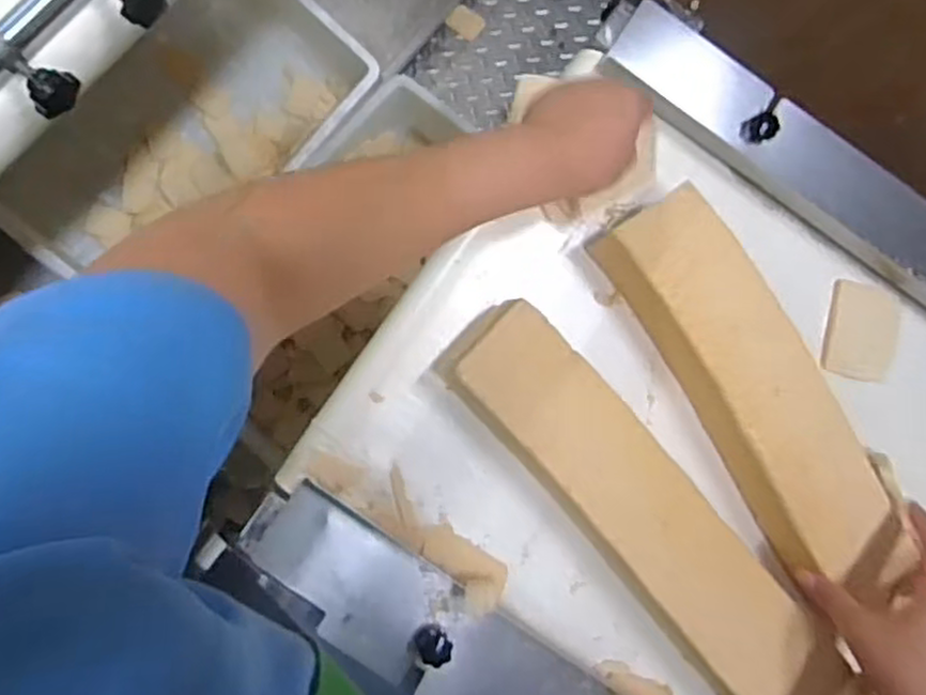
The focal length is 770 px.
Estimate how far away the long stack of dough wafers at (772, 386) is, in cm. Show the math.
Endpoints: (647, 207), (882, 588)
Real size ≈ 33.4 cm
Size in the image = √((882 − 647)² + (588 − 207)²) = 448 px
Depth = focal length × real size ÷ size in the image = 770 × 33.4 ÷ 448 = 57.4 cm
